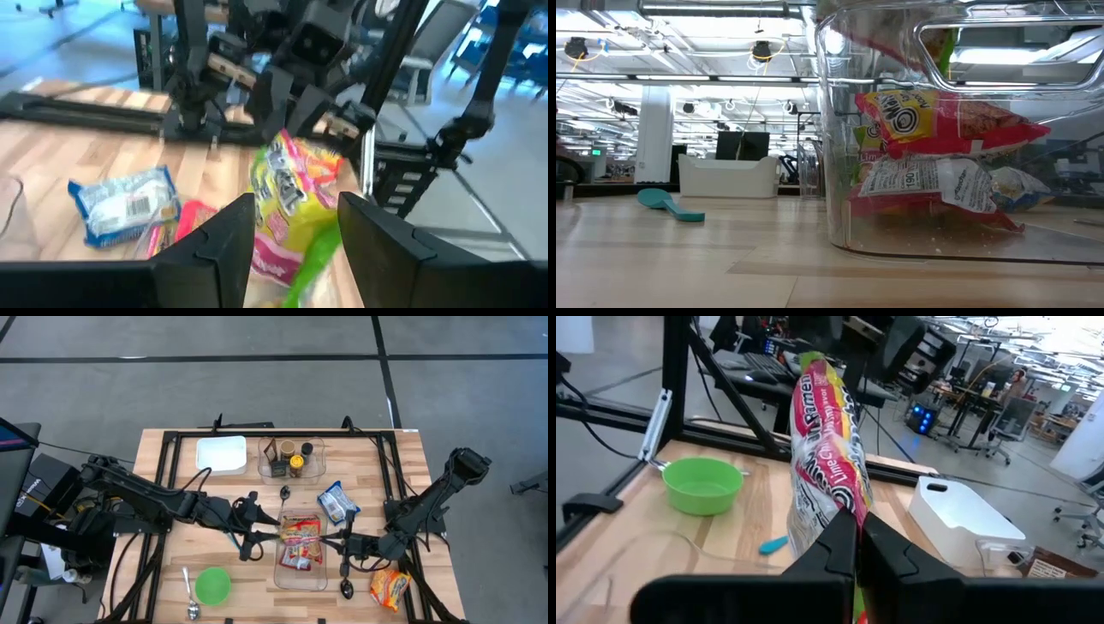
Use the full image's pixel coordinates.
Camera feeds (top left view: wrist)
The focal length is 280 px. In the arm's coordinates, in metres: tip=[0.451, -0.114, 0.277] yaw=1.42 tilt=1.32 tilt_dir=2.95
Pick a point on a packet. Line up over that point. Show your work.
Packet: at (287, 193)
Where the gripper would land: (287, 250)
Error right in the picture: about -0.003 m
Error up in the picture: about 0.024 m
Picture right, in the arm's axes = (cos(yaw), sin(yaw)) = (cos(1.42), sin(1.42)) = (0.150, 0.989)
Picture up, in the arm's axes = (-sin(yaw), cos(yaw)) = (-0.989, 0.150)
Move = error right * picture right + error up * picture up = -0.003 * (0.150, 0.989) + 0.024 * (-0.989, 0.150) = (-0.024, 0.001) m
Goal = tip + move = (0.451, -0.114) + (-0.024, 0.001) = (0.427, -0.113) m
Length of the move = sqrt((-0.024)^2 + 0.001^2) = 0.024 m
Lined up to begin with (within 0.02 m)? 0.024 >= 0.02, so no
